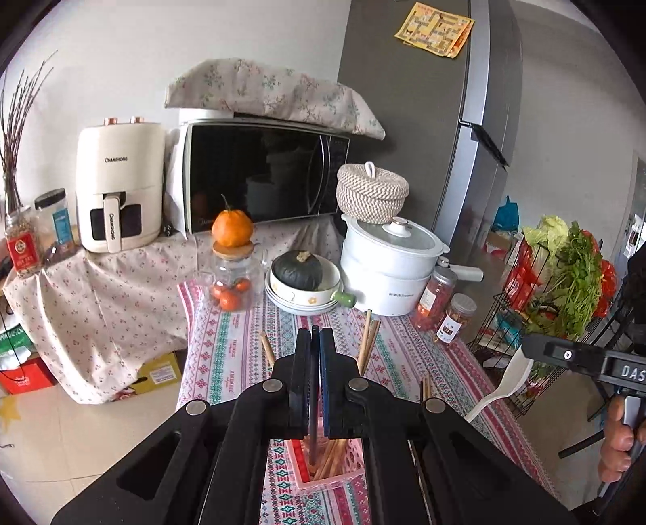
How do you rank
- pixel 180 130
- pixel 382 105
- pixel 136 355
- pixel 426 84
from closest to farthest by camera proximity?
pixel 180 130 < pixel 136 355 < pixel 426 84 < pixel 382 105

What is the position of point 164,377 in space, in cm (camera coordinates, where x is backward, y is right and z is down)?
(-58.2, -44.4, 30.8)

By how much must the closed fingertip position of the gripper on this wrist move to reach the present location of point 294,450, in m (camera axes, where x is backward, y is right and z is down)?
(-0.085, -0.022, 0.156)

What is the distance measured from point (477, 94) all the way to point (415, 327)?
0.703m

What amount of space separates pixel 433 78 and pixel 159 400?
132.0cm

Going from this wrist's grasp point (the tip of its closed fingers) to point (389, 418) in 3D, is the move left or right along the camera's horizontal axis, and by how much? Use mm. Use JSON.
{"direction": "right", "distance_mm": 22}

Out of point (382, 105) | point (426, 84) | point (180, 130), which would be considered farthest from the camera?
point (382, 105)

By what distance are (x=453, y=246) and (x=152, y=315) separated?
3.158 feet

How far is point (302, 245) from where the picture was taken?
2.663 ft

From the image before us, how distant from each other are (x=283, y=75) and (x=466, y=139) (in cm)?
54.2

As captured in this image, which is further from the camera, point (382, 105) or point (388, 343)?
point (382, 105)

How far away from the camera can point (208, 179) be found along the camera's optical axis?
1.551ft

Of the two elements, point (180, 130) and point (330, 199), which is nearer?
point (180, 130)

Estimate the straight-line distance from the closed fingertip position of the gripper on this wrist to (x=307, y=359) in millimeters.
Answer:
39

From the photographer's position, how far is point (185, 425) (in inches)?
2.11

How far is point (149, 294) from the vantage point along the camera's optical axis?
531 mm

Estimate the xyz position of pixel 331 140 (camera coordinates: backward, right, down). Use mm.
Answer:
(-629, 43, -374)

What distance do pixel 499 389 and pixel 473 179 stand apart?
2.342 ft

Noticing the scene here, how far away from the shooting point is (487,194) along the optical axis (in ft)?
2.826

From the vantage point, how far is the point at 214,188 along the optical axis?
49.5 centimetres

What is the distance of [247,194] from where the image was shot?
0.561 meters

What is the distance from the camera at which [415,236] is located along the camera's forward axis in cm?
55.4

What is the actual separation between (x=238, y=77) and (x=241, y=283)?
457mm

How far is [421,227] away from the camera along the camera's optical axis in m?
0.632

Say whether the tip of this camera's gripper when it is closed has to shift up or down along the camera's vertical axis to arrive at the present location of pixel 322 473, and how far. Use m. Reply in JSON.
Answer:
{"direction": "down", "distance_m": 0.189}

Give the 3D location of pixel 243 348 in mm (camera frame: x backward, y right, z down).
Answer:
(-425, -132, 138)

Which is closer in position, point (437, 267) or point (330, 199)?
point (437, 267)
